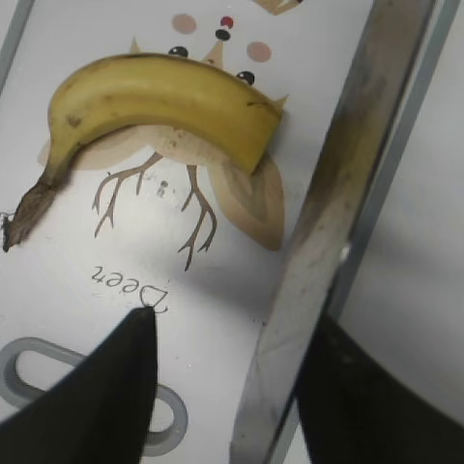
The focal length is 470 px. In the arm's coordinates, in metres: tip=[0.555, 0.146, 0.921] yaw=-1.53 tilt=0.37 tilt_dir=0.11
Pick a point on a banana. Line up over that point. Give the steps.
Banana: pixel (122, 91)
Spot straight below the gripper: (229, 279)
Offset right in the picture ≈ -0.051 m
Offset up in the picture ≈ 0.093 m
Picture right, in the arm's axes = (cos(yaw), sin(yaw)) = (cos(-1.53), sin(-1.53)) = (0.041, -0.999)
Picture up, in the arm's axes = (-sin(yaw), cos(yaw)) = (0.999, 0.041)
Move = offset right · picture right + offset up · picture up = -0.051 · (0.041, -0.999) + 0.093 · (0.999, 0.041) = (0.091, 0.055) m
Target = tip + move = (0.555, 0.146) + (0.091, 0.055) = (0.646, 0.201) m
Length of the move = √(0.091² + 0.055²) = 0.106 m
Lined up before moving (within 0.02 m)? 0.106 ≥ 0.02, so no
